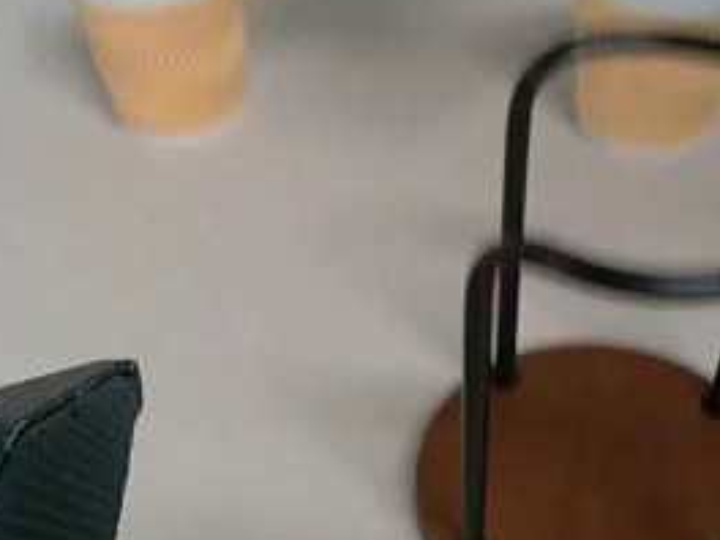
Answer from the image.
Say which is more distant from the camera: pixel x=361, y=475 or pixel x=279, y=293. pixel x=279, y=293
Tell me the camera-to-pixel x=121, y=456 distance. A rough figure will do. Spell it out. ten centimetres
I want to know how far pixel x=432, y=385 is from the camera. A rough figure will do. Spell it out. thirty-three centimetres
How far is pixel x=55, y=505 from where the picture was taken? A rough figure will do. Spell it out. eight centimetres
